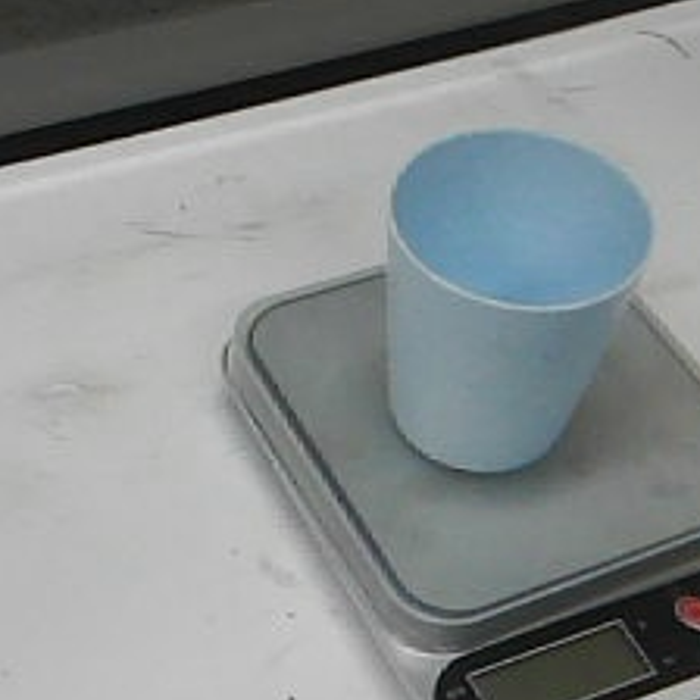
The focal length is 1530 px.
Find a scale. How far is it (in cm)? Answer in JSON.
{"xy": [598, 617], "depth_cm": 46.6}
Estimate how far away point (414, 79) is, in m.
0.670
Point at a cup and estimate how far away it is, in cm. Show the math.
Position in the image: (517, 226)
Edges: (520, 132), (520, 467)
Apparent size = 467 - 132 = 335 px
Actual size ≈ 9.9 cm
Depth = focal length × actual size / apparent size = 1530 × 9.9 / 335 = 45.2 cm
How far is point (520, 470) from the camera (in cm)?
48.1
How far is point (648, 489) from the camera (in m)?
0.482
